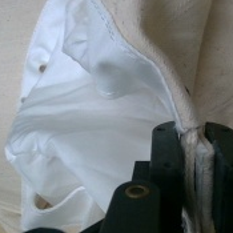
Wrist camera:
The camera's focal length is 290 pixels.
the spot at pixel x=228, y=213 camera range: 7 centimeters.
the spot at pixel x=229, y=10 camera range: 14 centimeters.
the spot at pixel x=137, y=218 camera range: 6 centimeters.
the spot at pixel x=3, y=91 camera range: 26 centimeters.
the spot at pixel x=205, y=151 camera range: 8 centimeters.
the spot at pixel x=192, y=159 camera range: 9 centimeters.
